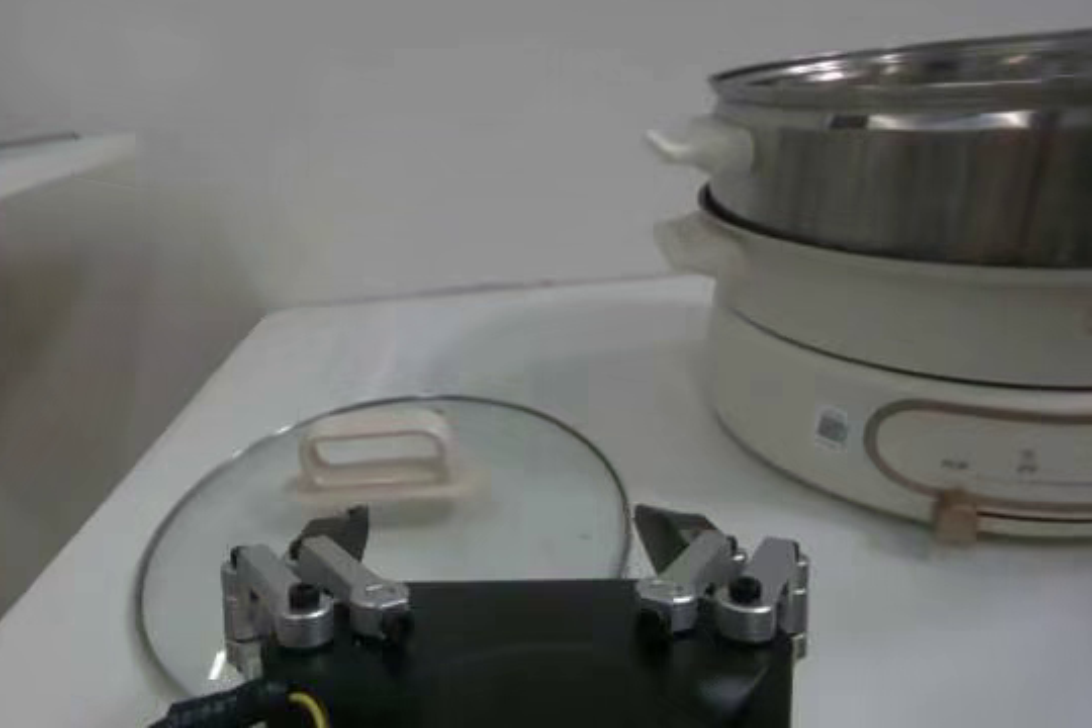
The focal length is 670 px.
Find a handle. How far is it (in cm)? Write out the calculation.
Pixel: (712, 148)
Edges: (652, 145), (753, 145)
Apparent size = 753 - 652 = 101 px
Real size ≈ 5.4 cm
Distance = focal length · real size / apparent size = 670 · 5.4 / 101 = 35.8 cm
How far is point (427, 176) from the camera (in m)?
0.700
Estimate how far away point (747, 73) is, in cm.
44.7
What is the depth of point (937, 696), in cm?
26.4
